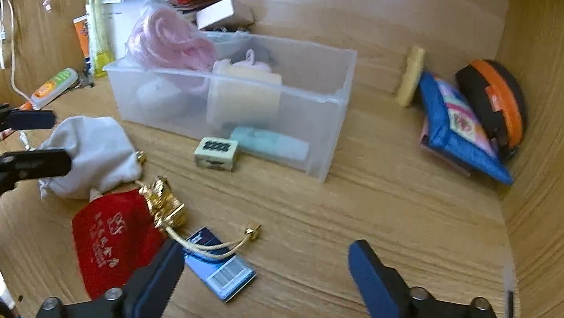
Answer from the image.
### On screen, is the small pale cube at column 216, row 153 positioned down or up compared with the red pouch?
up

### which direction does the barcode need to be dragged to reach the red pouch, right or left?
left

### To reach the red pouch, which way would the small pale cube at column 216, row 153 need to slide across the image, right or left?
left

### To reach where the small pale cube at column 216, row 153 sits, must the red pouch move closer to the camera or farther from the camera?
farther

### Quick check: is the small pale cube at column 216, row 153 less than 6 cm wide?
Yes.

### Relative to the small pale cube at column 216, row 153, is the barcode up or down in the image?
down

